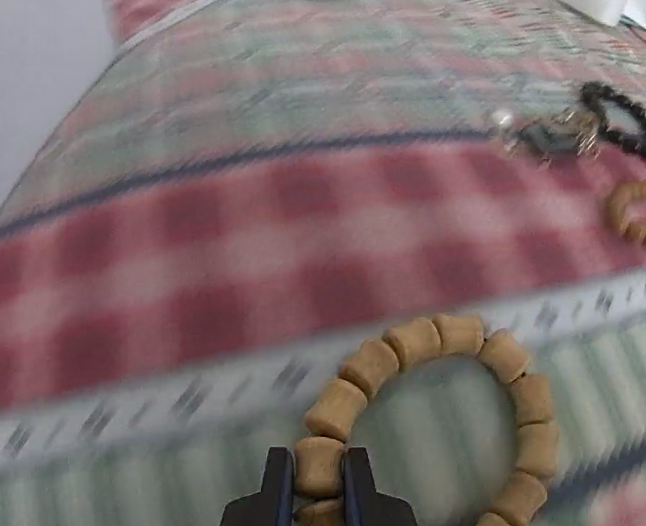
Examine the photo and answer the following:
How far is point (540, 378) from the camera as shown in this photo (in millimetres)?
133

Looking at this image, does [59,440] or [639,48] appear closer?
[59,440]

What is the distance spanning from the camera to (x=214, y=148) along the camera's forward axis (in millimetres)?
198

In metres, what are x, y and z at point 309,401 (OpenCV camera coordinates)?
(-0.004, 0.042, 0.133)

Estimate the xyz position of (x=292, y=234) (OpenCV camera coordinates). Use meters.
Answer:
(-0.011, -0.011, 0.169)

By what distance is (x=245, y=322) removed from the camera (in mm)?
147

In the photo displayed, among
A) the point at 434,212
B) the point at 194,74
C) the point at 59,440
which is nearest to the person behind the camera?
the point at 59,440

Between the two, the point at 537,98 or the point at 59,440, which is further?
the point at 537,98

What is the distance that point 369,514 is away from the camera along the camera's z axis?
8.0 centimetres

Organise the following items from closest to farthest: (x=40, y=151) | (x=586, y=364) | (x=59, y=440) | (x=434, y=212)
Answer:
(x=59, y=440) < (x=586, y=364) < (x=434, y=212) < (x=40, y=151)

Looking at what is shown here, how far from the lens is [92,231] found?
16.9 cm

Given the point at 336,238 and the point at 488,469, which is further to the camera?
the point at 336,238

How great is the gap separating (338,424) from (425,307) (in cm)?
5.5

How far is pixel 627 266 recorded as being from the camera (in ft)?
0.56

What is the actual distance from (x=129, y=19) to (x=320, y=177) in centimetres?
24.2

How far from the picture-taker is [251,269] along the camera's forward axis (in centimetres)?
16.0

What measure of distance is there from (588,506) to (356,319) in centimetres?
10.5

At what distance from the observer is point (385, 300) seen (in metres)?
0.15

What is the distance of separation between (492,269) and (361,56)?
160mm

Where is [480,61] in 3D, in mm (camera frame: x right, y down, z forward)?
(103, -138, 264)

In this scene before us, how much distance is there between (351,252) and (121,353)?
0.09m

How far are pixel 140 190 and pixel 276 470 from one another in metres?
0.14

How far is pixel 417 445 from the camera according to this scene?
12.6 centimetres
